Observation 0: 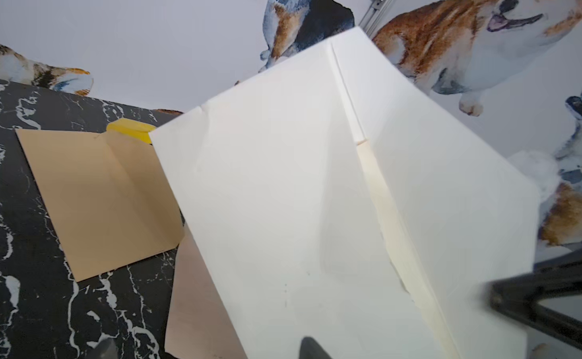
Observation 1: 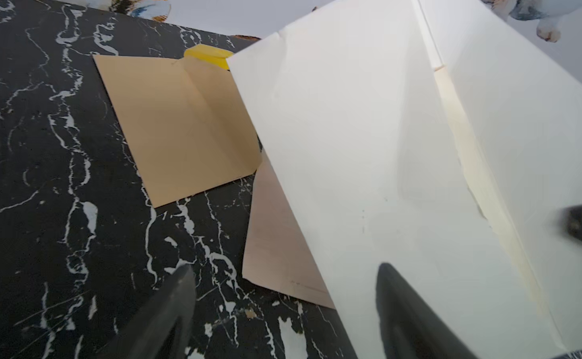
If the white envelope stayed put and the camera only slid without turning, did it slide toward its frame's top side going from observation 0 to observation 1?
No.
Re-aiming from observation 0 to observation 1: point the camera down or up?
Down.
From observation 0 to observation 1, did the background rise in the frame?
Yes.
